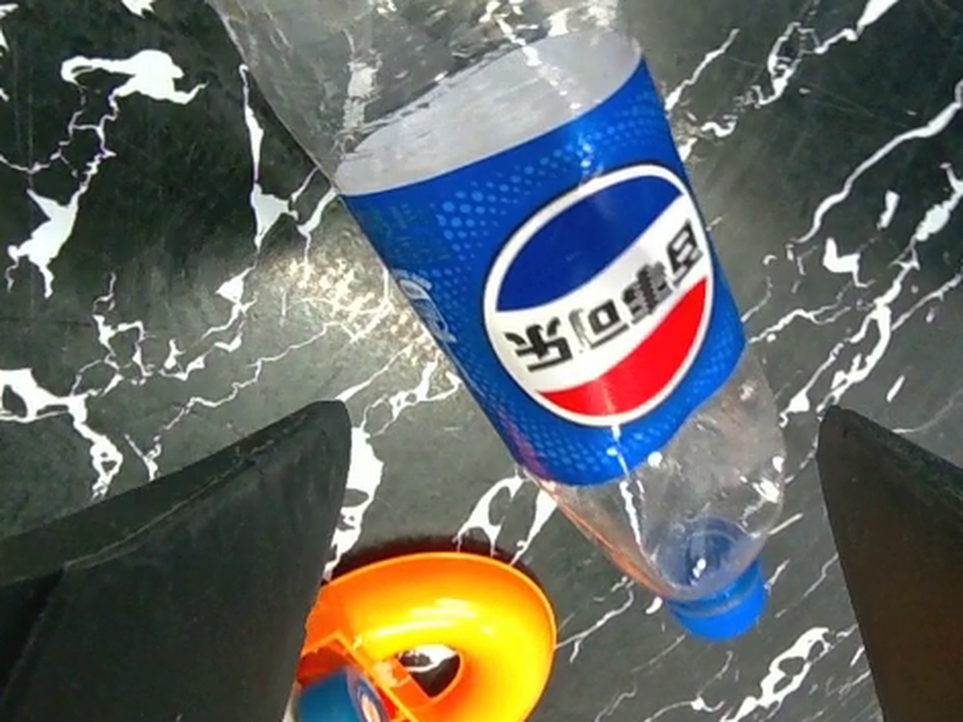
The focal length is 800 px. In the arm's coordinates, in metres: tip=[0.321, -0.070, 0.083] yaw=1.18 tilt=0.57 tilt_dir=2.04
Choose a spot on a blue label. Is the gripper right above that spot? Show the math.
Blue label: at (555, 260)
Spot straight below the gripper: (563, 402)
Offset right in the image ≈ -0.003 m
Offset up in the image ≈ 0.030 m
Image right, in the arm's axes = (cos(yaw), sin(yaw)) = (cos(1.18), sin(1.18)) = (0.381, 0.925)
Image up, in the arm's axes = (-sin(yaw), cos(yaw)) = (-0.925, 0.381)
Move = offset right × image right + offset up × image up = -0.003 × (0.381, 0.925) + 0.030 × (-0.925, 0.381) = (-0.029, 0.009) m
Goal = tip + move = (0.321, -0.070) + (-0.029, 0.009) = (0.292, -0.061) m
Distance to move = √((-0.029)² + 0.009²) = 0.030 m
Lined up (within 0.02 m)? 0.030 ≥ 0.02, so no
